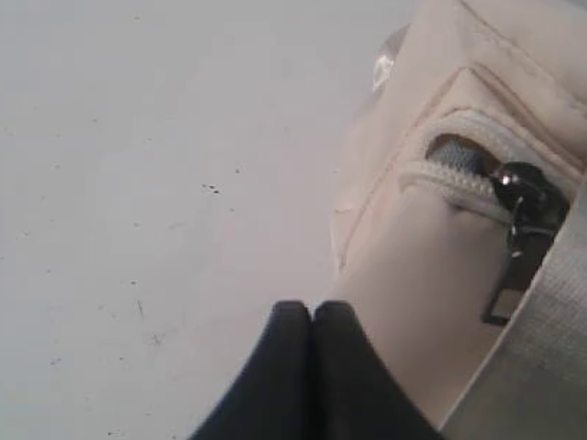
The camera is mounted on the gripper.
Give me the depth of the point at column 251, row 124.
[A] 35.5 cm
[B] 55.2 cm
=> A
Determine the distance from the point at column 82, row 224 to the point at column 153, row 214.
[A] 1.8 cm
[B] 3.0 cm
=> B
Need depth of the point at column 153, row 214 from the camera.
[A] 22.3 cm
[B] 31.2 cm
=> B
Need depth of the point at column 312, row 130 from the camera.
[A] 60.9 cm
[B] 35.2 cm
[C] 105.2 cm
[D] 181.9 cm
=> B
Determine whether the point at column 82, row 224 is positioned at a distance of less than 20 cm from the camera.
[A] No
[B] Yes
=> A
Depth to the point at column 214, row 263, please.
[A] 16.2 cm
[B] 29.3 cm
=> B
